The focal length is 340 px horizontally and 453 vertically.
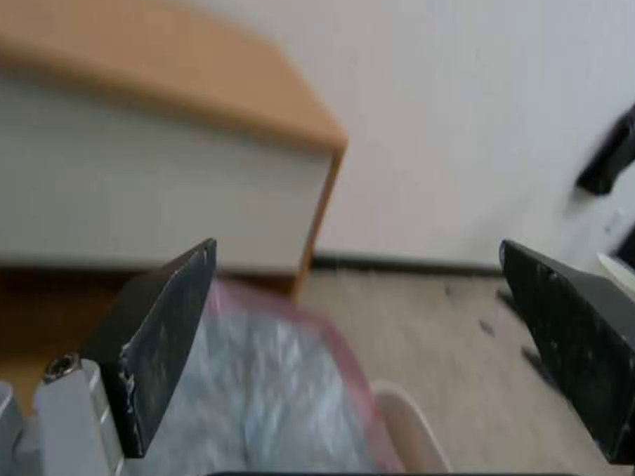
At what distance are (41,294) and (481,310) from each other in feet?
4.442

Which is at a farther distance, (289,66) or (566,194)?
(566,194)

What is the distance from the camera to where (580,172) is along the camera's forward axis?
4.640ft

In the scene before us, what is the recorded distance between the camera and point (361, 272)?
1.160 m

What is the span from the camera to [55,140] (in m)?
0.298

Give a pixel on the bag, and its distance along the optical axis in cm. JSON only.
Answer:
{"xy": [269, 398], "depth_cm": 33.7}

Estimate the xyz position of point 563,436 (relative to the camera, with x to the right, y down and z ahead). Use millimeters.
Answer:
(752, 455, 1013)

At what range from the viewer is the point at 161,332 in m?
0.089

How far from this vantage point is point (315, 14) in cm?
69.1

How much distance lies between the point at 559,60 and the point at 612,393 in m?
1.273

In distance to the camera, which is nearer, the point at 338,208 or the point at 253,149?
the point at 253,149

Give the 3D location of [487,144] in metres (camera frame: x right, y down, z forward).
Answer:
(0.552, -0.228, 1.096)

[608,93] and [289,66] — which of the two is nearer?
[289,66]

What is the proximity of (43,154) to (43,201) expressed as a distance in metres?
0.038

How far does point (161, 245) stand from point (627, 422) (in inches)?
15.84

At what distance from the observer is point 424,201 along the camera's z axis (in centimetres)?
110.1

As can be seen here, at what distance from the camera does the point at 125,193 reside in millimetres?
345

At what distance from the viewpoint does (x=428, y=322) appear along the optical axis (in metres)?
1.128

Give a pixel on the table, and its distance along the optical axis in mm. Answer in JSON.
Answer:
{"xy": [164, 94], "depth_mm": 309}
